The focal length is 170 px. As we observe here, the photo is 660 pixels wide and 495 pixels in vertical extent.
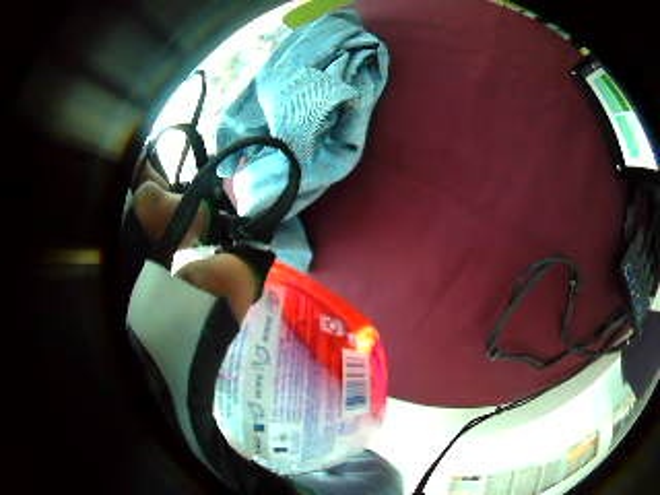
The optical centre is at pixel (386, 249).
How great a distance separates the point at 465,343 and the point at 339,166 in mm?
199

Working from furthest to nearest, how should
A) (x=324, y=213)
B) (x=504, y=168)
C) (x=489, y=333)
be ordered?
(x=324, y=213) → (x=489, y=333) → (x=504, y=168)

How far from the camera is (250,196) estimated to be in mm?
96

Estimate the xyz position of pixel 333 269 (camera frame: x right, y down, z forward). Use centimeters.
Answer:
(-7.0, 2.5, 21.1)

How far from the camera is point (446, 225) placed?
130mm

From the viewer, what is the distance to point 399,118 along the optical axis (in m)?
0.12

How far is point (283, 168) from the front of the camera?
10.0cm

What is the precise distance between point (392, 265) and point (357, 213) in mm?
62

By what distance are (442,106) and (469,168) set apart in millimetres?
58

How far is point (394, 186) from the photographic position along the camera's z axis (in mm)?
141

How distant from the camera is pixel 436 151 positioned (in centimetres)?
11.5

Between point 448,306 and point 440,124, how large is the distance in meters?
0.16

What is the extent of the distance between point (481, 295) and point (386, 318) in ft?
0.37

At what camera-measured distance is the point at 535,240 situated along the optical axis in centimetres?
9.5

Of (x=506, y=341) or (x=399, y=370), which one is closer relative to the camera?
(x=506, y=341)

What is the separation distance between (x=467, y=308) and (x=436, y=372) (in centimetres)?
11.8

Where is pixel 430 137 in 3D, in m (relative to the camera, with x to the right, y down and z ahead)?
(0.034, -0.090, 0.113)

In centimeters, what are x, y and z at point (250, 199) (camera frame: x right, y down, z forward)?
(-10.2, -3.8, 9.5)

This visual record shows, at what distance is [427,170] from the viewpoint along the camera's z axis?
4.86 inches

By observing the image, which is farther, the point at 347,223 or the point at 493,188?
the point at 347,223

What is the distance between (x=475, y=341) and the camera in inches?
5.59

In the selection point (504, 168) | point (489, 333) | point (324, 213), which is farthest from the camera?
point (324, 213)

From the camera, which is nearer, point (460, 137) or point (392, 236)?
point (460, 137)
